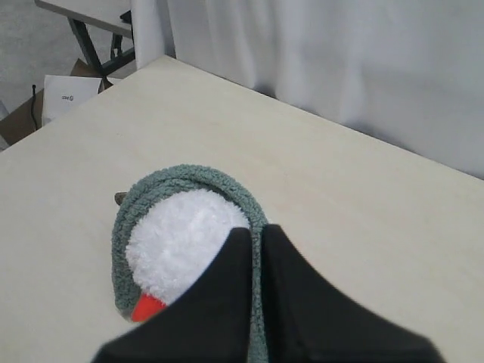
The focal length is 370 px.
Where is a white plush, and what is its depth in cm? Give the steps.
Location: (175, 241)
Edges: (136, 282), (221, 196)
Apparent size = √((221 − 136)² + (282 − 196)²) = 121 px
Actual size ≈ 9.8 cm
Distance = focal length × actual size / apparent size = 370 × 9.8 / 121 = 30.0 cm
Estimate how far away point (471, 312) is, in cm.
40.9
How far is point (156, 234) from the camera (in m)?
0.295
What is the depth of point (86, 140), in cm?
64.2
